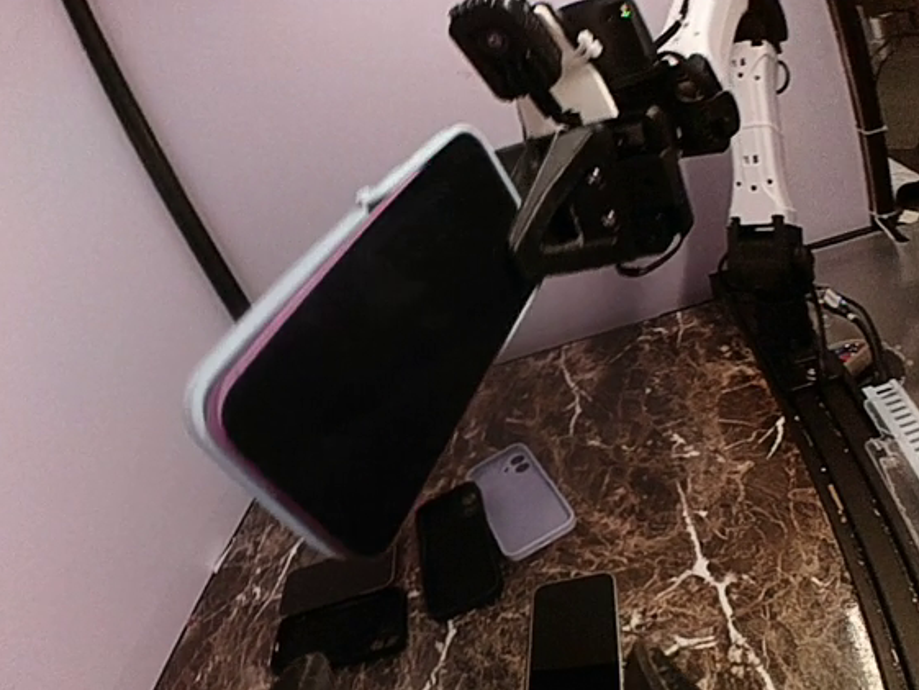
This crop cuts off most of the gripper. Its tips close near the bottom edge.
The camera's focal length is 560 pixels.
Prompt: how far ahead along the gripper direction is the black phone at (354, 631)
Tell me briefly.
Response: 29.0 centimeters forward.

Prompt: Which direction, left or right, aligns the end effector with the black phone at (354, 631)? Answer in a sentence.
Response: That's left.

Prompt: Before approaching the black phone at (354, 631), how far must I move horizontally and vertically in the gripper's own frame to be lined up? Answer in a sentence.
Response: Move the gripper 11.0 centimeters left and 32.6 centimeters down.

